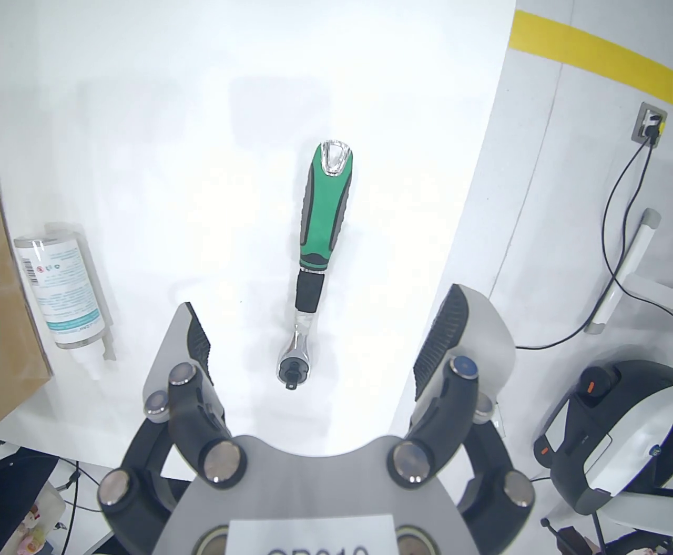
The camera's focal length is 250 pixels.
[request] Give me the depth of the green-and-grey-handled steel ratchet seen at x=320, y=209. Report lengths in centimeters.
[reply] roughly 16.4 cm
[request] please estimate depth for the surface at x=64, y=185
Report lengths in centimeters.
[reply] roughly 18.4 cm
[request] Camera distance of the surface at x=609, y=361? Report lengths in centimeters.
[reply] roughly 100.8 cm
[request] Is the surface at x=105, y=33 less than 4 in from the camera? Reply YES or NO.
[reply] NO
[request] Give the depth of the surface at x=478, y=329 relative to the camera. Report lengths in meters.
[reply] roughly 0.084 m
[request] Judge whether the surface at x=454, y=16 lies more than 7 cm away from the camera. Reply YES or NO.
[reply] YES
